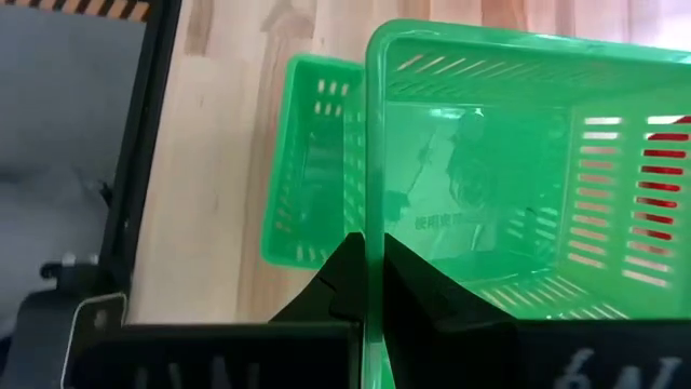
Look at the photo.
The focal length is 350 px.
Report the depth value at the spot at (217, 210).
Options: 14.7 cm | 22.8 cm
22.8 cm
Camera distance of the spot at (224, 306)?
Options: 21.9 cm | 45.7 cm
21.9 cm
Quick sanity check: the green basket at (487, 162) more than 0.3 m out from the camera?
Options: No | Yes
No
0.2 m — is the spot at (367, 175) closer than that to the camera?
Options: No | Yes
Yes
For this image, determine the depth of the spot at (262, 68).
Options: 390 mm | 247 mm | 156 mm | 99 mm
247 mm
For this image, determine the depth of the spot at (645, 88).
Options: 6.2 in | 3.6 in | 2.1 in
6.2 in
